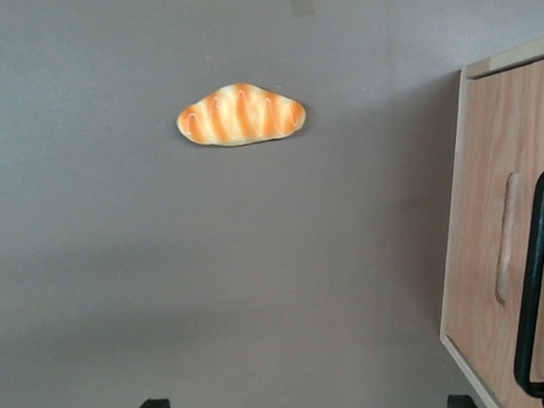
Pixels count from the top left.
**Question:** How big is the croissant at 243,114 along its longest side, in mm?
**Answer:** Around 132mm, longest side.

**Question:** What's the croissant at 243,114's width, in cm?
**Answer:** Looks like 6.2cm.

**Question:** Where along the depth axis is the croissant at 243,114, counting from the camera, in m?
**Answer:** It's 0.492m away.

